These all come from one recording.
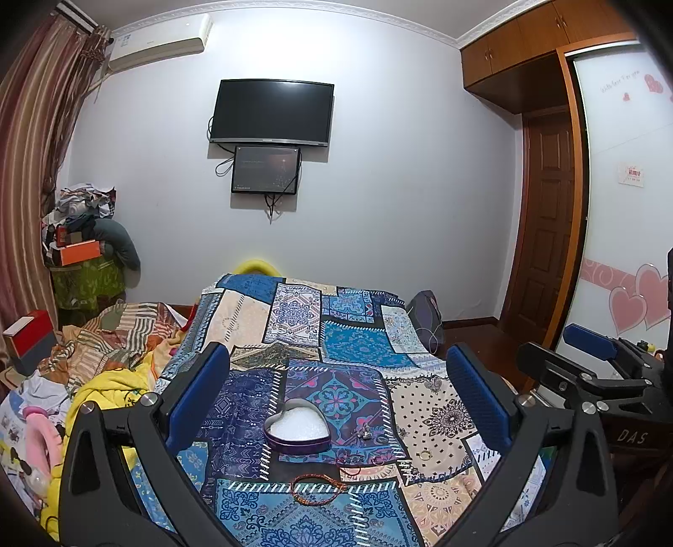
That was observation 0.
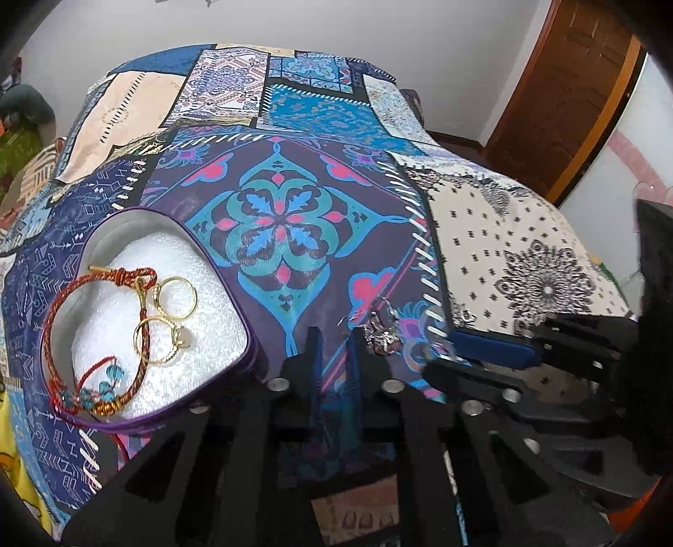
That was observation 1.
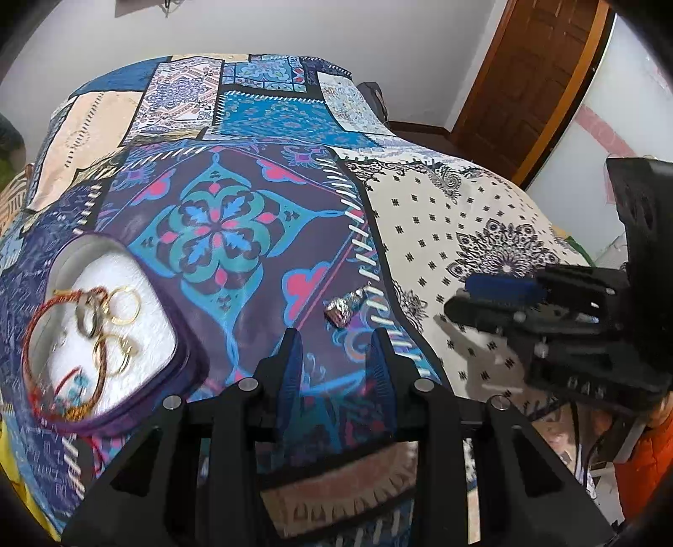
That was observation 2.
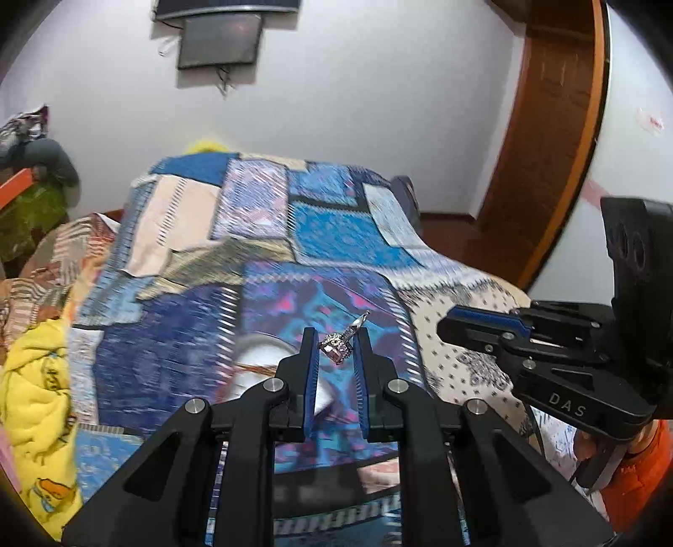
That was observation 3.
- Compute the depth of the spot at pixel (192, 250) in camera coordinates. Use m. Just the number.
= 0.4
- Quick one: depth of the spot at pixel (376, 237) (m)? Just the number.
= 0.6
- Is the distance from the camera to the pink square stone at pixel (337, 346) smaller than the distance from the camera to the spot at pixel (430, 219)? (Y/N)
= Y
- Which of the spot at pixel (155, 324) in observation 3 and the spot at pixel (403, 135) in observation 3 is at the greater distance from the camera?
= spot at pixel (403, 135) in observation 3
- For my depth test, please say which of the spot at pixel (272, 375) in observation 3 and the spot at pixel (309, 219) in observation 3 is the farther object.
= spot at pixel (309, 219) in observation 3
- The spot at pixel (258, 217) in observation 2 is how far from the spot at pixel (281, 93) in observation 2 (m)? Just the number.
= 0.5
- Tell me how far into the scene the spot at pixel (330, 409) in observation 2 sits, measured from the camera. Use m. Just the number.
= 0.1
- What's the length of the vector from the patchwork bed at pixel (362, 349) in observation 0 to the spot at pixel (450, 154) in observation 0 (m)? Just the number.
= 1.6
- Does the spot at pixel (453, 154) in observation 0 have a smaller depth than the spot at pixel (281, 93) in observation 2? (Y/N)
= N
